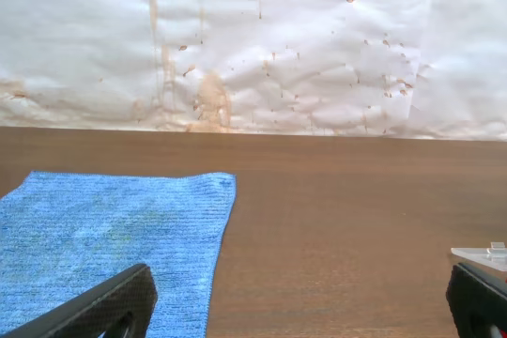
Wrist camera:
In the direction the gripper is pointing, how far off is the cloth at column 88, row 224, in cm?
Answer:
~20.8 cm
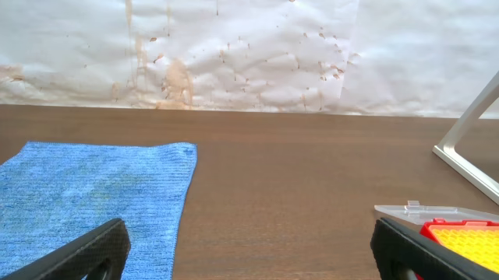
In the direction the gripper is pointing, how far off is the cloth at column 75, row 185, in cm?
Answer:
~20.9 cm
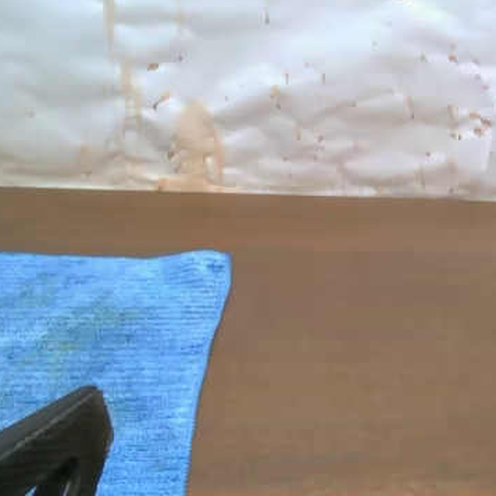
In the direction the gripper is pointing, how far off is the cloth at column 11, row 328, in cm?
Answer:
~20.8 cm
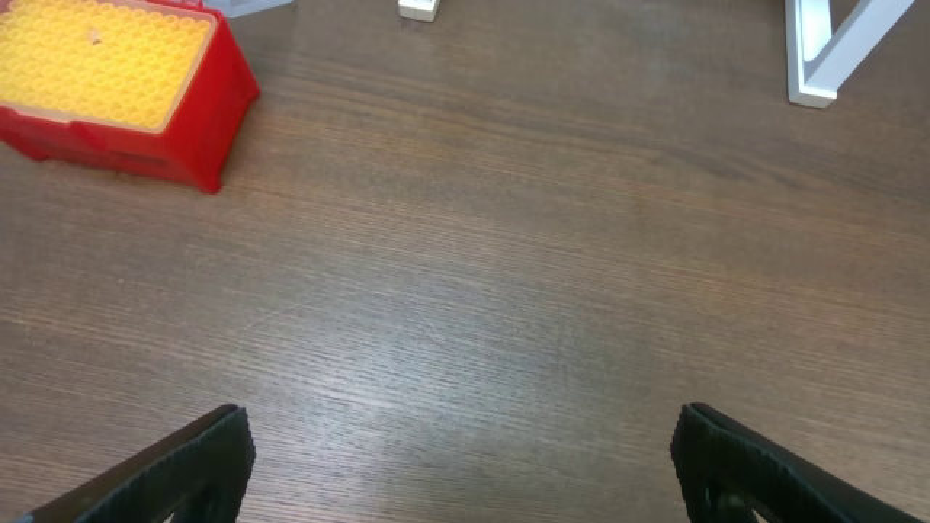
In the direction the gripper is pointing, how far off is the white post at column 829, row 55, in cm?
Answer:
~26.5 cm
